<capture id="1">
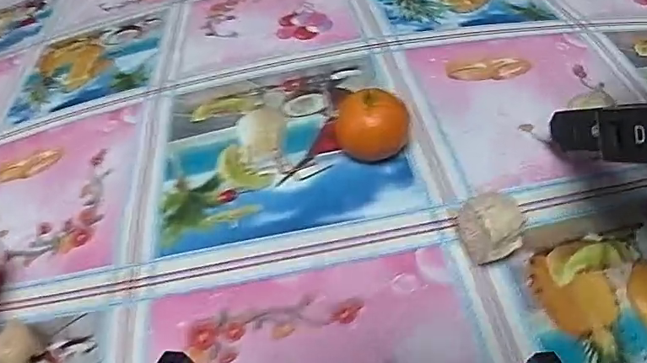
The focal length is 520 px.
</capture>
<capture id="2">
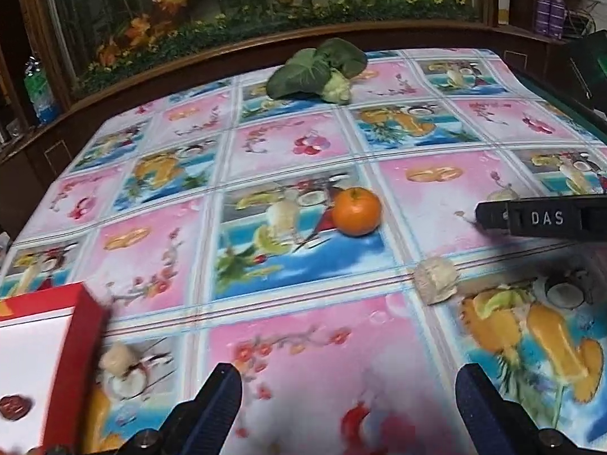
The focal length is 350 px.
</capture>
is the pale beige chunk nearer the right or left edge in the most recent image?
right
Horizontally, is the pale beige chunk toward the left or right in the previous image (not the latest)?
right
